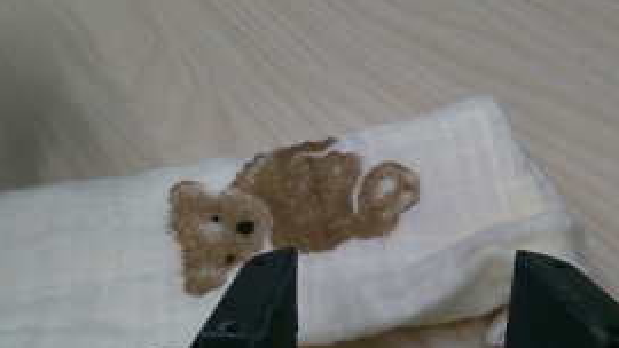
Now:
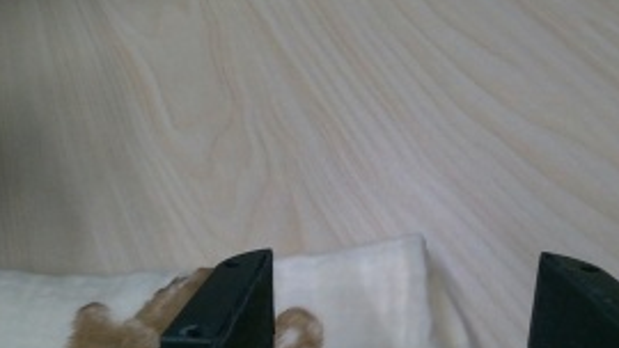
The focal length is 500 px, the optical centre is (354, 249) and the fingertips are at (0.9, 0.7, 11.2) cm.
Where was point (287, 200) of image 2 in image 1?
[217, 104]
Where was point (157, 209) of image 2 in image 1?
[91, 127]
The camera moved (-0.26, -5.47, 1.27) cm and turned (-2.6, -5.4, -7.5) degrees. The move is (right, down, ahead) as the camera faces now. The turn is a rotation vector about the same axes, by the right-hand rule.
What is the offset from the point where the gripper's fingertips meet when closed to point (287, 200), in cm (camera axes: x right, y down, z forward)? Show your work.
Match in image 1: (217, 104)
Lens distortion: small
Without the rotation = (217, 104) rotated by (2.6, 5.4, 7.5) degrees = (286, 69)
Parallax in y = 69 − 200 = -131 px
Pixels from centre = 69 − 249 = -180 px
Depth = (focal length × move down − pixels from centre × move ahead) ÷ parallax = (500 × (-5.47) − (-180) × 1.27) ÷ (-131) = (-2735 − (-228.6)) ÷ (-131) = -2506.4 ÷ (-131) = 19.1 cm
Right of the camera = (x − centre x) × depth ÷ focal length = (287 − 354) × 19.1 ÷ 500 = -2.6 cm
Down from the camera = (y − centre y) × depth ÷ focal length = (200 − 249) × 19.1 ÷ 500 = -1.9 cm
From the fingertips = (right, down, depth) − fingertips = (-2.6, -1.9, 19.1) − (0.9, 0.7, 11.2) = (-3.5, -2.6, 7.9) cm
Is that point where the fingertips would close? no
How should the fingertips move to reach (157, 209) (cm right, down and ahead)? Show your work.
Match in image 1: (91, 127)
Lens distortion: small
Without the rotation = (91, 127) rotated by (2.6, 5.4, 7.5) degrees = (164, 79)
Parallax in y = 79 − 209 = -130 px
Pixels from centre = 79 − 249 = -170 px
Depth = (focal length × move down − pixels from centre × move ahead) ÷ parallax = (500 × (-5.47) − (-170) × 1.27) ÷ (-130) = (-2735 − (-215.9)) ÷ (-130) = -2519.1 ÷ (-130) = 19.4 cm
Right of the camera = (x − centre x) × depth ÷ focal length = (157 − 354) × 19.4 ÷ 500 = -7.6 cm
Down from the camera = (y − centre y) × depth ÷ focal length = (209 − 249) × 19.4 ÷ 500 = -1.6 cm
From the fingertips = (right, down, depth) − fingertips = (-7.6, -1.6, 19.4) − (0.9, 0.7, 11.2) = (-8.5, -2.3, 8.2) cm
Is that point where the fingertips would close? no
